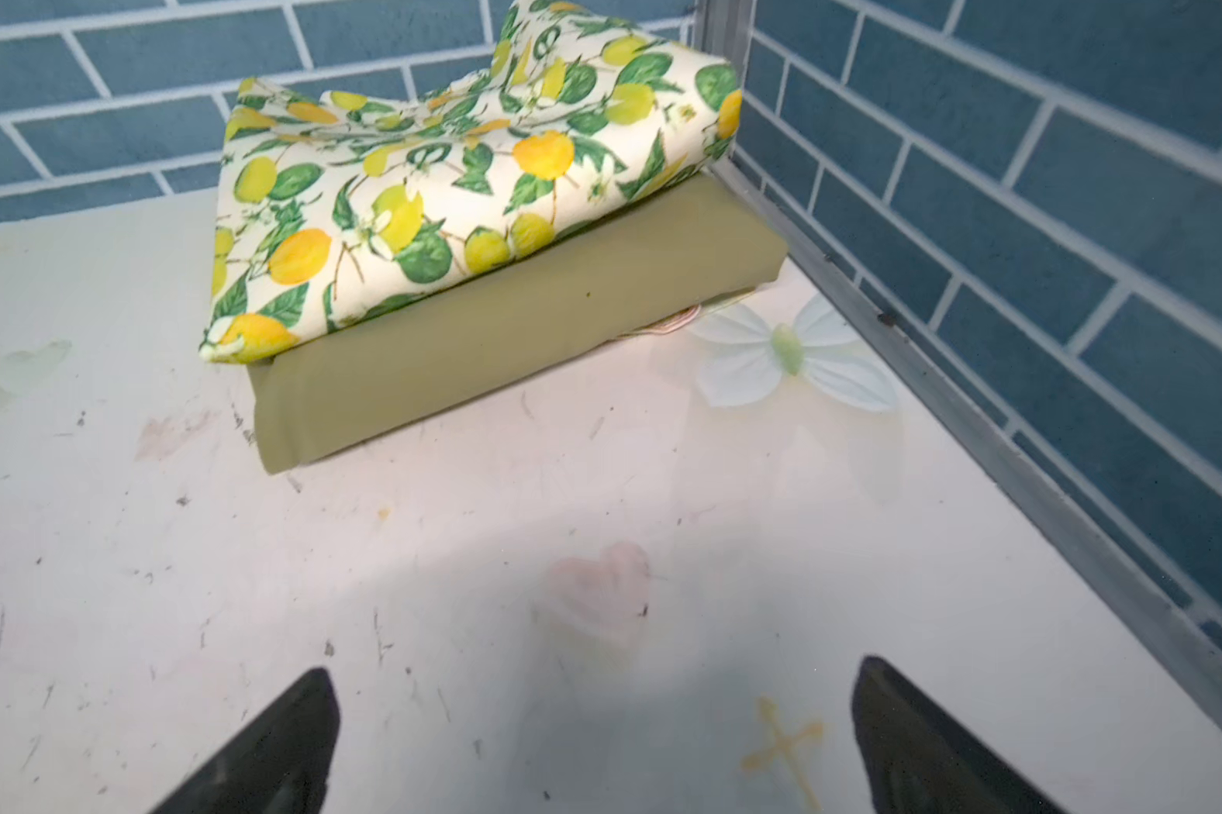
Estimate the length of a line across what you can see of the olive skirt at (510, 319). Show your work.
Actual size ~ 4.4 cm
Edges: (491, 272), (534, 374)
Apparent size = sqrt((534 - 491)**2 + (374 - 272)**2) = 111 px
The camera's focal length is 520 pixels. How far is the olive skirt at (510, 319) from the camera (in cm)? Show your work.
Depth = focal length * actual size / apparent size = 520 * 4.4 / 111 = 20.6 cm
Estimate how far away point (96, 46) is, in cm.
32.4
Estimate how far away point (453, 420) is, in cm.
22.7
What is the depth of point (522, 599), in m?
0.177
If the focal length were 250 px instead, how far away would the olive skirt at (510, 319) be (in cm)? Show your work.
Depth = focal length * actual size / apparent size = 250 * 4.4 / 111 = 9.9 cm
